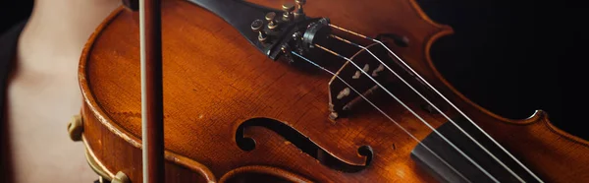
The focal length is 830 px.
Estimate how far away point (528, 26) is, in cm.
44.8
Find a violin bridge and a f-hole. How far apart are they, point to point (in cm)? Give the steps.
Violin bridge: pixel (356, 81), depth ≈ 36.4 cm
F-hole: pixel (299, 144), depth ≈ 35.4 cm
Offset in the image plane ≈ 3.7 cm
Depth offset = 36.4 - 35.4 = 1.0 cm
Distance = √(offset in the image plane² + depth offset²) = √(3.7² + 1.0²) = 3.8 cm
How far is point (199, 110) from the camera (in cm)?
35.8
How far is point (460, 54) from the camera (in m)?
0.465
